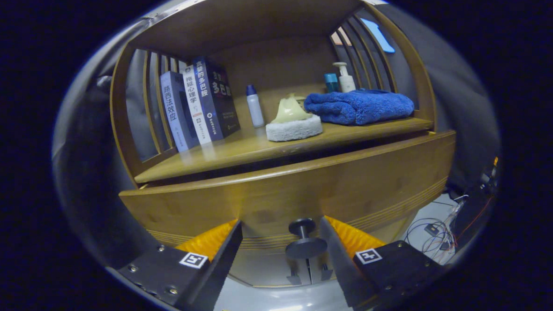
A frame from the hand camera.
Of the dark round drawer knob located at [305, 244] and the spot at [296, 56], the one farther from the camera is the spot at [296, 56].
Of the spot at [220, 220] and the spot at [239, 156], the one farther from the camera is the spot at [239, 156].
Of the spot at [163, 170] and the spot at [231, 74], the one farther from the camera is the spot at [231, 74].
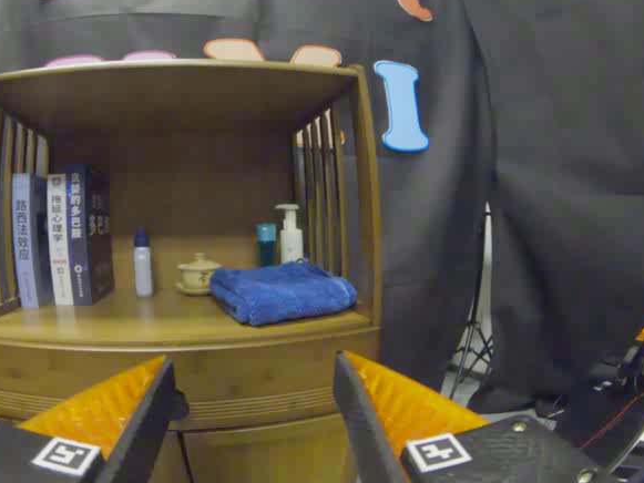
Of the bench located at [119, 321] and the spot at [492, 165], the one farther from the camera is the spot at [492, 165].
Of the spot at [324, 104] and the spot at [93, 431], the one farther from the camera is the spot at [324, 104].
Of the spot at [508, 326] and the spot at [443, 450], the one farther from the camera is the spot at [508, 326].
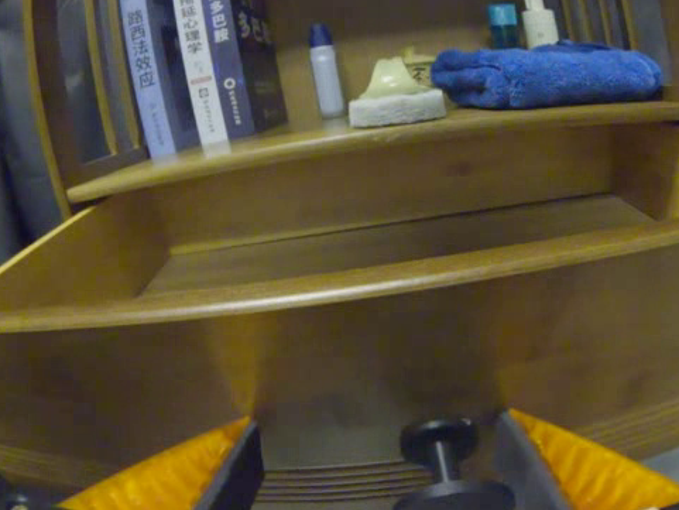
Of the drawer located at [395, 346] and the blue towel located at [548, 75], the one farther from the camera is the blue towel.
Of the desk located at [254, 149] and the bottle located at [325, 71], the one farther from the camera is the bottle.
Of the spot at [542, 497] and the spot at [410, 459], the one farther from the camera is the spot at [410, 459].
